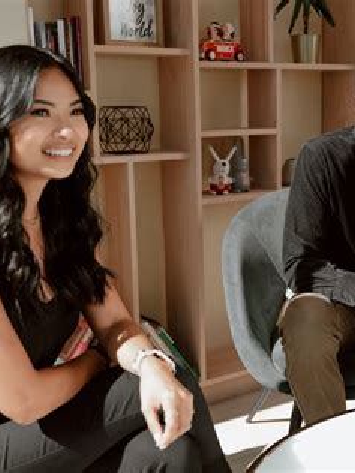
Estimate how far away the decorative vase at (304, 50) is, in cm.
283.8
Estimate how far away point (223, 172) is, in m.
2.69
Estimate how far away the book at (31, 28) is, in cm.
212.9
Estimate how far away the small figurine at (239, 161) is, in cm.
274.2
